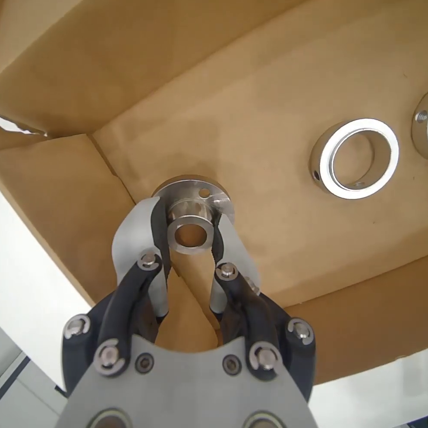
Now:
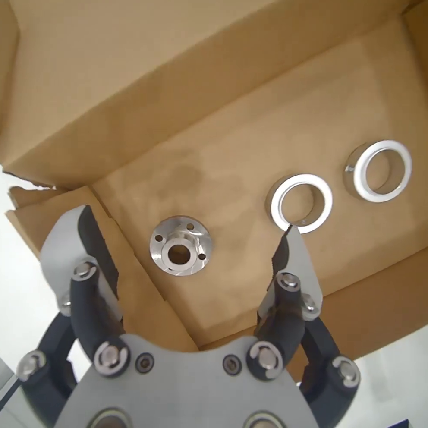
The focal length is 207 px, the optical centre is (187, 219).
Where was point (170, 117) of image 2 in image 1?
[191, 32]
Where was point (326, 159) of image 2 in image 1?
[392, 102]
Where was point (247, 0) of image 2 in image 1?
out of view
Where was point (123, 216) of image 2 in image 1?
[130, 174]
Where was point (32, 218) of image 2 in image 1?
[12, 166]
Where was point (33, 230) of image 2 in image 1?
[12, 180]
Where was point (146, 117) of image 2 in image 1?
[159, 26]
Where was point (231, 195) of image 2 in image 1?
[267, 147]
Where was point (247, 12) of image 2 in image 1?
out of view
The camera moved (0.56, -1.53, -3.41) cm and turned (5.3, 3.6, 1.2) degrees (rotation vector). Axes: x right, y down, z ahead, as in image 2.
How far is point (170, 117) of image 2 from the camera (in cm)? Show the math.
Same point in image 1: (191, 32)
Lens distortion: too large to triangulate
Depth ≈ 14.6 cm
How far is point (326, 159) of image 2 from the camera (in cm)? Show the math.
Same point in image 1: (392, 102)
Lens distortion: too large to triangulate
Depth ≈ 16.8 cm
